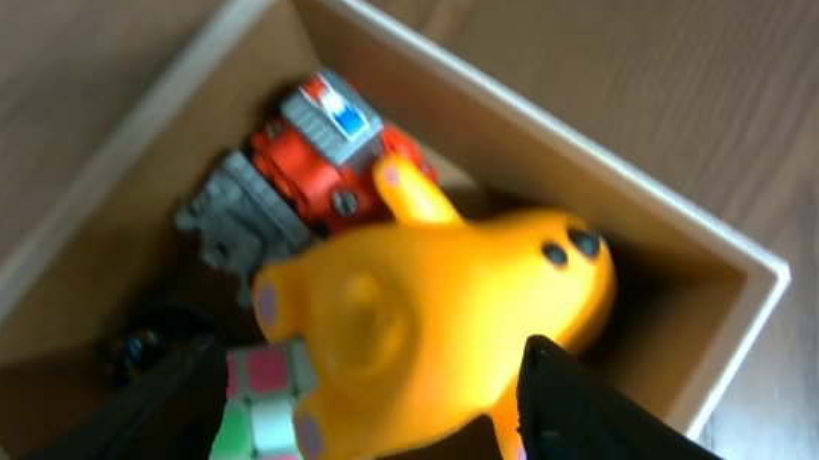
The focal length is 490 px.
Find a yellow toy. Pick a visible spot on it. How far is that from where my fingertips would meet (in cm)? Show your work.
Where the fingertips would meet: at (359, 362), depth ~ 9.5 cm
Yellow toy: at (414, 301), depth ~ 14.0 cm
Ahead = object depth - fingertip depth = 14.0 - 9.5 = 4.5 cm
Right of the fingertips ~ 1.5 cm
Down from the fingertips ~ -0.2 cm
Straight-line distance = sqrt(ahead**2 + right**2 + down**2) = sqrt(4.5**2 + 1.5**2 + (-0.2)**2) = 4.7 cm
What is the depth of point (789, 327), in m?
0.217
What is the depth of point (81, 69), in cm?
29.0
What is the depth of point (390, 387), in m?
0.136
